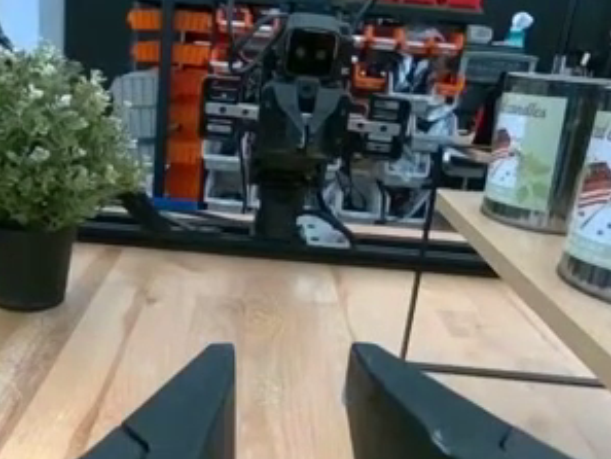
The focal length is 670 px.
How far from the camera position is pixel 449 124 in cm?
241.2

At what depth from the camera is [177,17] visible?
2825 mm

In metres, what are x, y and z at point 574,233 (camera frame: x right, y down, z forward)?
(0.123, 0.002, 0.325)

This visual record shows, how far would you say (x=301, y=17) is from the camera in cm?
59.6

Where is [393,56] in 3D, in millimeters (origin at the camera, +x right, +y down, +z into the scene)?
(291, -588, 2353)

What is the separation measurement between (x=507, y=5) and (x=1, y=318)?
197.01 inches

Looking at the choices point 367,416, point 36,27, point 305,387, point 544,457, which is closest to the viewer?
point 544,457

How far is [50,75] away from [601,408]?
49.6cm

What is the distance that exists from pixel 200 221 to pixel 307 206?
13.7 centimetres

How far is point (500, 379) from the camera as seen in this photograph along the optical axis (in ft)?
1.804

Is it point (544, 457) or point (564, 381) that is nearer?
point (544, 457)

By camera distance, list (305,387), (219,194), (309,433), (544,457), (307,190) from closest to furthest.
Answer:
(544,457)
(309,433)
(305,387)
(307,190)
(219,194)

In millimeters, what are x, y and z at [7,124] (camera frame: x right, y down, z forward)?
(-224, -79, 478)

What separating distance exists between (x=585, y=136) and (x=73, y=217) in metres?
0.362

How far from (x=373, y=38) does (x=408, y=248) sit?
1.646 m

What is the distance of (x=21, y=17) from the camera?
173.44 inches

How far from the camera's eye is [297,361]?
537 mm

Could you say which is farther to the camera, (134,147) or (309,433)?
(134,147)

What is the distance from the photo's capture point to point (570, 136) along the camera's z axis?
40.2 cm

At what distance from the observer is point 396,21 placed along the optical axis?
7.714ft

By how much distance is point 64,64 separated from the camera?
20.76 inches

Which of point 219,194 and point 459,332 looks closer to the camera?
point 459,332

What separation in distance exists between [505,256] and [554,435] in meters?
0.187
